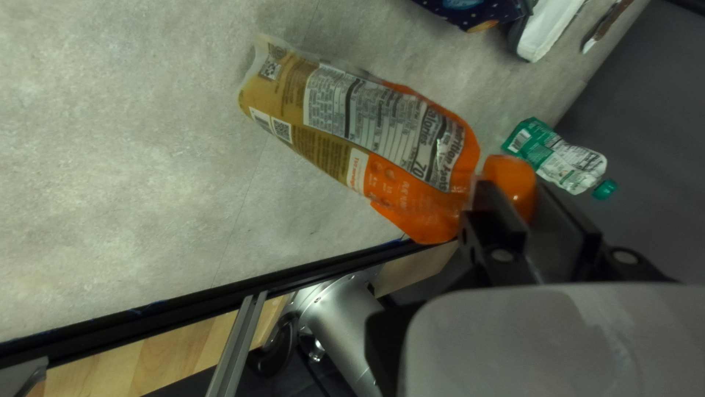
**Question:** For my lab report, what is the width of the orange pouch at (375, 134) in cm? Spell it out.
**Answer:** five centimetres

**Question:** What depth would a depth sensor at the camera report for the teal cap at (606, 188) in cm? Spell it out.
**Answer:** fifty-three centimetres

**Question:** How far away does the orange pouch at (375, 134) sit from the point where this was shot in cm? Spell it out.
**Answer:** seventeen centimetres

**Question:** Say how far the teal cap at (606, 188) is from the orange pouch at (375, 134). I need it in cm. Spell it out.
**Answer:** forty-nine centimetres

